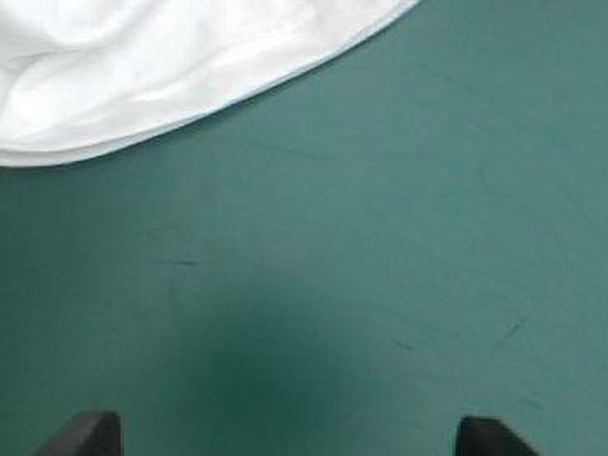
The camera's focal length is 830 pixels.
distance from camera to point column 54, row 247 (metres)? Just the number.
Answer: 0.273
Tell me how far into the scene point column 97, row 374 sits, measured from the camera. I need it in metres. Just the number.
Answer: 0.269
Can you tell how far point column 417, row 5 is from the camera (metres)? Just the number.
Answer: 0.294
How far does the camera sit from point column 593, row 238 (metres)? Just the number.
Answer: 0.288
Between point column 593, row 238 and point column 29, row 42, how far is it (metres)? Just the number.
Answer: 0.203
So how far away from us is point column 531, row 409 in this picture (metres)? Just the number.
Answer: 0.279
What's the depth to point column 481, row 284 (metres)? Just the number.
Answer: 0.283
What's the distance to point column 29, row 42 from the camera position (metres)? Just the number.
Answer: 0.280
